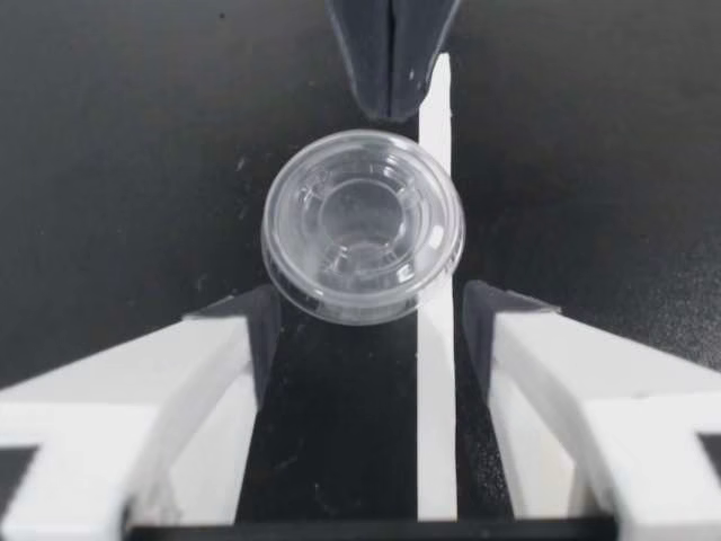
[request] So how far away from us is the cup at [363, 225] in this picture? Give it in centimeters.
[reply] Approximately 17.5 centimeters
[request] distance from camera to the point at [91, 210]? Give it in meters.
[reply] Approximately 0.191 meters
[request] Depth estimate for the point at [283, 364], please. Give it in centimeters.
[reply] Approximately 17.3 centimeters
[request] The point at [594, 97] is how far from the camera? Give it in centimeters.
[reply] Approximately 20.3 centimeters
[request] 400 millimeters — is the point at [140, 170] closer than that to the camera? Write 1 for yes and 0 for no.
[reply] 1
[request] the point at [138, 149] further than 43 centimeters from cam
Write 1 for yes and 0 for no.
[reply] 0
